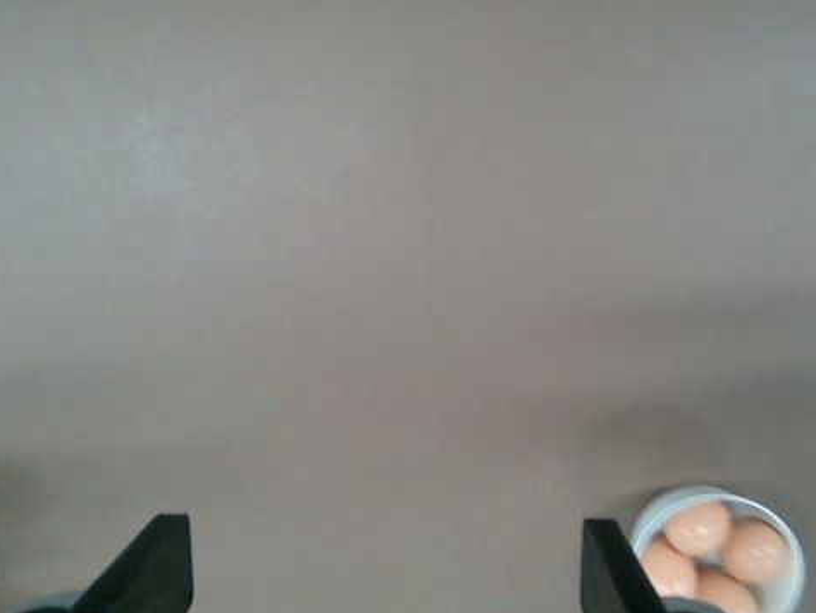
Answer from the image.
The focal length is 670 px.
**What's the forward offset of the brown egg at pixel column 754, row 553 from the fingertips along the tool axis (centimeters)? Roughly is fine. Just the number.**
28

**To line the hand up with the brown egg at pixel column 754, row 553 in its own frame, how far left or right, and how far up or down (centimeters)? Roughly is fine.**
right 24, down 16

